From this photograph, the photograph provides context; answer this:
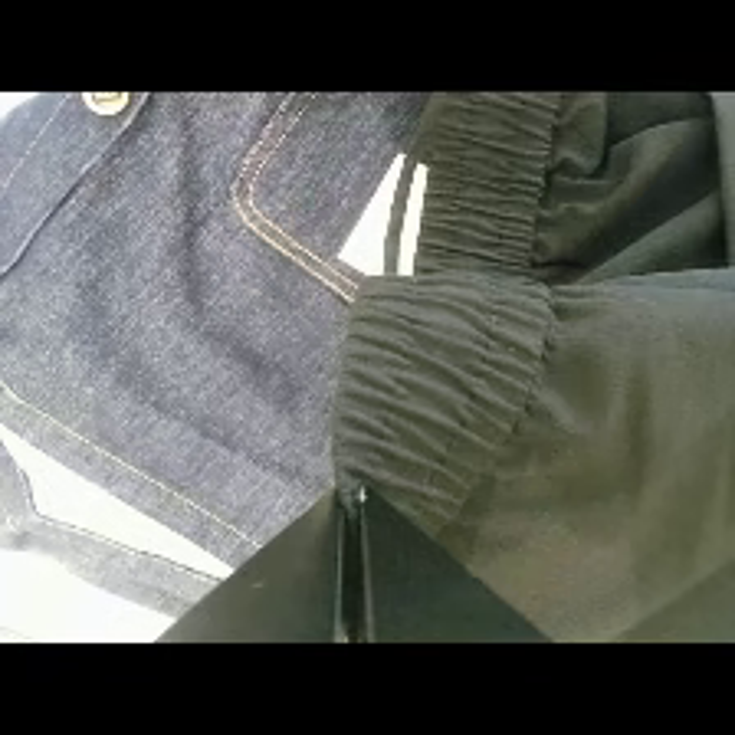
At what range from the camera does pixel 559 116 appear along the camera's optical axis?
28.6 centimetres

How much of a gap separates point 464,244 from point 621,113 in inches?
2.91

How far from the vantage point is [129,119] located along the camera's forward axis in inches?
12.03

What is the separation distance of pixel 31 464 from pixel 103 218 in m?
0.113

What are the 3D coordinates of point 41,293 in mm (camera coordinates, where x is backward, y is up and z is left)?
(-319, 35, 122)

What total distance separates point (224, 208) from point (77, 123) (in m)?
0.065

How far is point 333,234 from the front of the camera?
0.325 metres

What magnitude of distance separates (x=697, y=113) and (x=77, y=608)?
33.1cm

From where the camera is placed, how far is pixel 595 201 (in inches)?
11.30

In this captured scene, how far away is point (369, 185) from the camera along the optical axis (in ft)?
1.046

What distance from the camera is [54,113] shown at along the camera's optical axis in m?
0.311

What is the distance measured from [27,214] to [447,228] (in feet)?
0.547

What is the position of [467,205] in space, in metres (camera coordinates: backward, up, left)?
(-0.288, 0.064, -0.046)

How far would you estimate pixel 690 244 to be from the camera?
0.277 meters

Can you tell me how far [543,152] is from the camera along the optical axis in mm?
284

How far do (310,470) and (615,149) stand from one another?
18.4 cm

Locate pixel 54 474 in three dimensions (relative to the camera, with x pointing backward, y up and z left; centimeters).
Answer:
(-34.4, -4.1, 12.6)

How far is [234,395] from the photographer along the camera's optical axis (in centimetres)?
34.2
